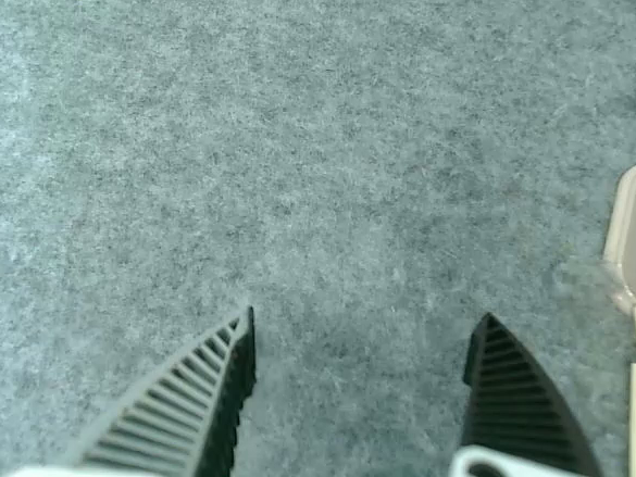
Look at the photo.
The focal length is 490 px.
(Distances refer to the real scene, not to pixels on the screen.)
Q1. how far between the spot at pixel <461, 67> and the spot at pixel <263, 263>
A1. 13.2 cm.

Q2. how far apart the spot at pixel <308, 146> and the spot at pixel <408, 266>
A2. 6.6 cm.

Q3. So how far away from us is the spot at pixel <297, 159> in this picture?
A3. 20.9 cm.

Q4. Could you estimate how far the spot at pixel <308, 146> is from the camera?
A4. 21.1 cm.

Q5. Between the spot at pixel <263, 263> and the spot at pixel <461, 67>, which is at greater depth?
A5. The spot at pixel <461, 67>.

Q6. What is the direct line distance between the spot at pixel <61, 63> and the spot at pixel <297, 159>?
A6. 10.9 cm.

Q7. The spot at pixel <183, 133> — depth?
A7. 20.6 cm.

